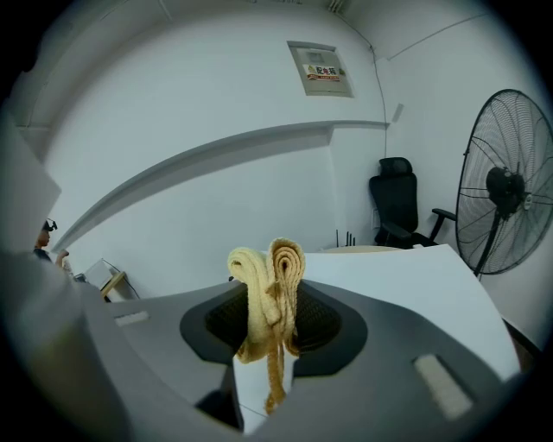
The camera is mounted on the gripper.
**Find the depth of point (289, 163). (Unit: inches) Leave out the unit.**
37.9

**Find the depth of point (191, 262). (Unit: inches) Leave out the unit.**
40.7

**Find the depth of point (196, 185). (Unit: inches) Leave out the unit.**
34.8

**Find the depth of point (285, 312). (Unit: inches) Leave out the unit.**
3.1

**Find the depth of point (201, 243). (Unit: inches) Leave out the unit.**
39.6

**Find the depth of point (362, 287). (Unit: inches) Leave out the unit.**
6.4

